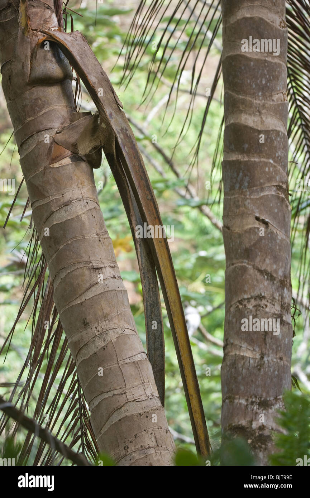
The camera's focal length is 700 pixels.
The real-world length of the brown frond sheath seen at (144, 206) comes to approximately 1.50 m.
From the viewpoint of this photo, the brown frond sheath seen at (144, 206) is 2.38 m away.
